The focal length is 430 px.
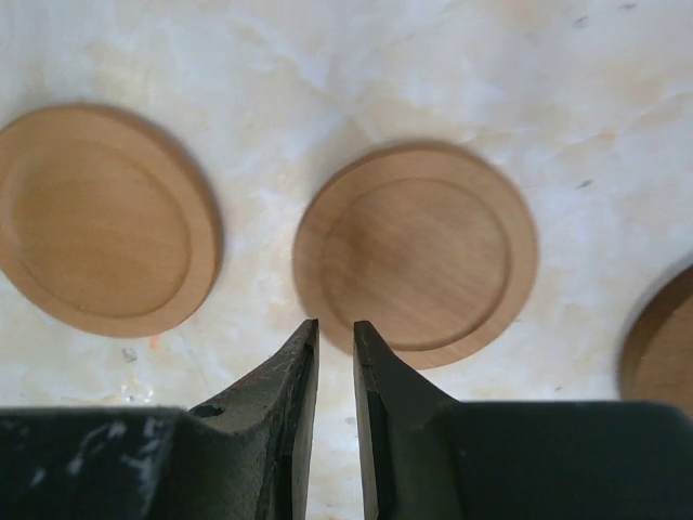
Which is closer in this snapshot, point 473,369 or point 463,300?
point 463,300

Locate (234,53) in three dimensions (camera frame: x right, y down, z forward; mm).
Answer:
(-36, -67, 135)

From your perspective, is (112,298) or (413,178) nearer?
(413,178)

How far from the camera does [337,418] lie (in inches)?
7.72

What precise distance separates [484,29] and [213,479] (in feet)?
0.460

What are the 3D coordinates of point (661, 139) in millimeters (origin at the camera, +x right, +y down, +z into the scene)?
(106, -42, 141)

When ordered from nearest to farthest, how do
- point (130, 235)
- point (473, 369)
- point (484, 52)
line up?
point (484, 52) → point (130, 235) → point (473, 369)

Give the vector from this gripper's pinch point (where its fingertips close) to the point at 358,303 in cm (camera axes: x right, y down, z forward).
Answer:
(0.8, -0.5, 1.3)

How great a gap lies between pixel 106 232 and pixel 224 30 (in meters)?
0.083

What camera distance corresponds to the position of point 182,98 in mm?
141

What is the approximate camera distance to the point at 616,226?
0.504 feet

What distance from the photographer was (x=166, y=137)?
146 mm

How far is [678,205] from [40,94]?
8.86 inches

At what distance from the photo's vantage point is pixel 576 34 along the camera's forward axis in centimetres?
12.9

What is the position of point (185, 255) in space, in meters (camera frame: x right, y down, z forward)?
(-0.060, -0.003, 0.157)

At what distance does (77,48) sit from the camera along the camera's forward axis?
0.135m

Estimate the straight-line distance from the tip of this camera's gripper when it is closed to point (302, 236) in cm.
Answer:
3.2

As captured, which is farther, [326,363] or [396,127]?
[326,363]

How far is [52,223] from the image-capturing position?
0.507 ft

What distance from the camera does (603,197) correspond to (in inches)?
5.88

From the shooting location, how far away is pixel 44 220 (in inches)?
6.07

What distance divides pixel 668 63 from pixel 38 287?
0.774 feet

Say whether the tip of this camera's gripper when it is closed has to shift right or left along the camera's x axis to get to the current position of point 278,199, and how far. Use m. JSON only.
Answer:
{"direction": "left", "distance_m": 0.021}

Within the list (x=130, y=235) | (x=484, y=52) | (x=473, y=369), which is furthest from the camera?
(x=473, y=369)

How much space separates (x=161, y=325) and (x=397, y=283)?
0.097m

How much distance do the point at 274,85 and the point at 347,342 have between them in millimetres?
100

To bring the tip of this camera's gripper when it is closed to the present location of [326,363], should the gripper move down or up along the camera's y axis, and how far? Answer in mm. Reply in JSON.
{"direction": "down", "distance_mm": 23}
